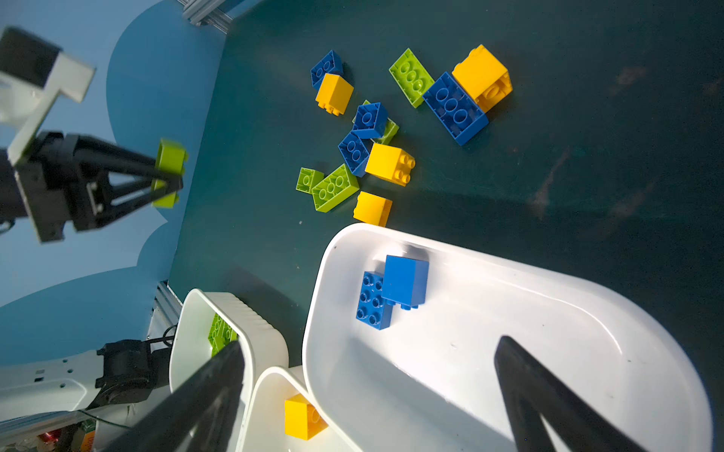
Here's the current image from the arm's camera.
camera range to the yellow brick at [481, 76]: 0.222 metres
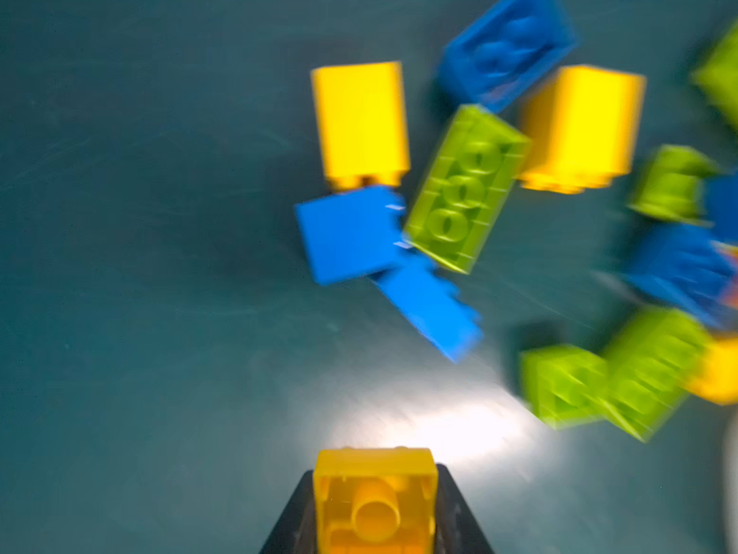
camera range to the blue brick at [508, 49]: 0.145 metres
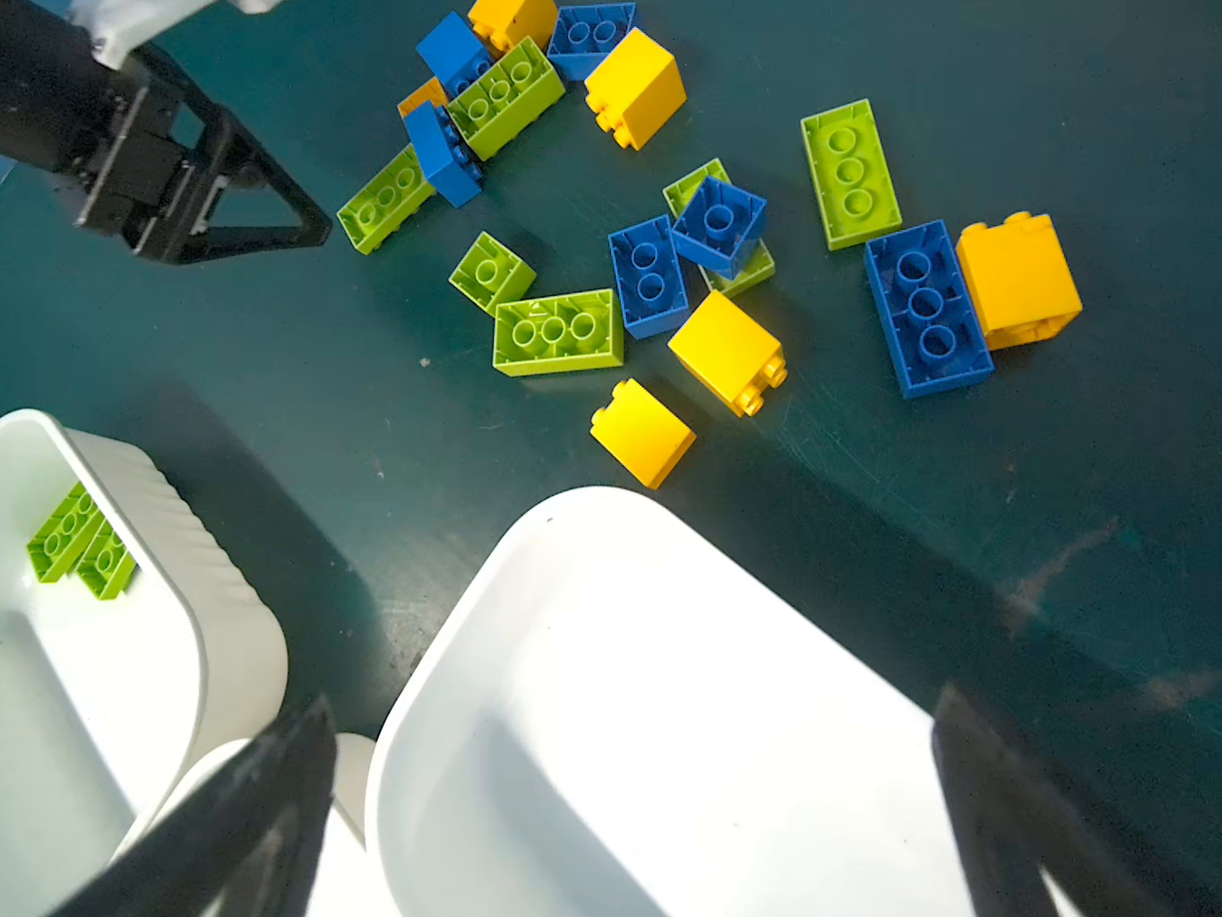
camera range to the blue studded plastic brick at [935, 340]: 0.252 metres
